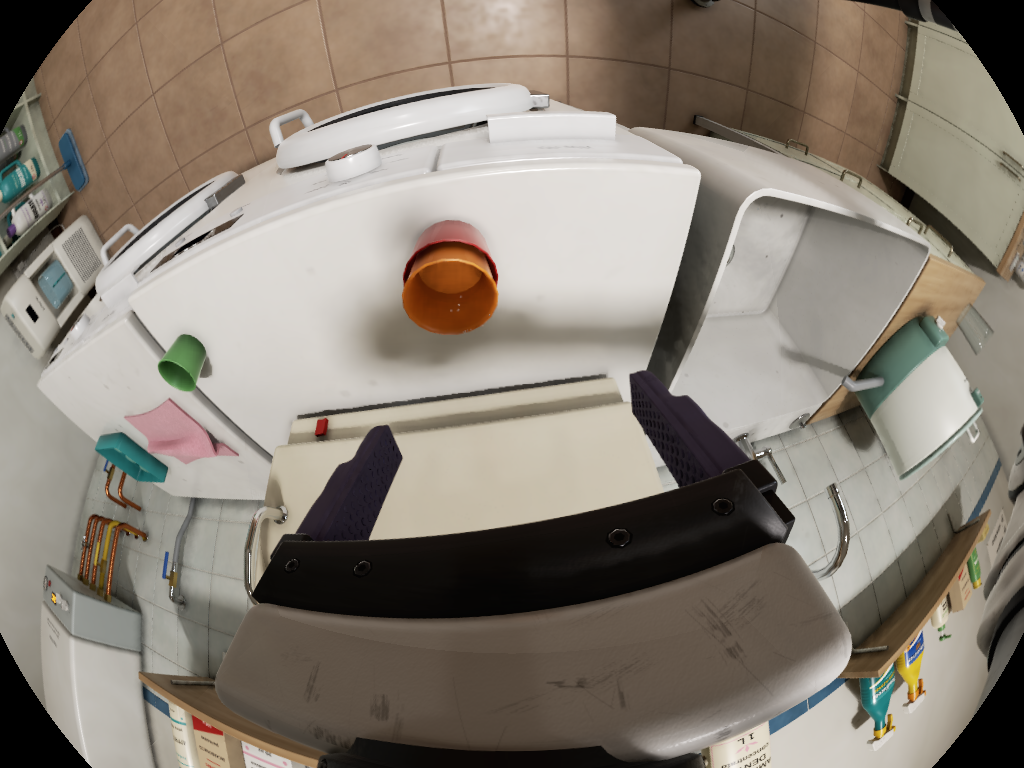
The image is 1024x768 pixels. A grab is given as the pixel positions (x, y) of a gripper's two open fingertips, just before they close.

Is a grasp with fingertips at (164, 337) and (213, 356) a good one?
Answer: Yes

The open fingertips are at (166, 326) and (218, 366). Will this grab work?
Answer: Yes

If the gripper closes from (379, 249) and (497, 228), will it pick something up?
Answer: No

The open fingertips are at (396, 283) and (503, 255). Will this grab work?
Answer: Yes

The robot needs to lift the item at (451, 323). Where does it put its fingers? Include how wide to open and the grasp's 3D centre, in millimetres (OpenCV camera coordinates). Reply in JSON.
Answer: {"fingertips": [[395, 256], [504, 257]], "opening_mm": 86, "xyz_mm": [-48, -100, 251]}

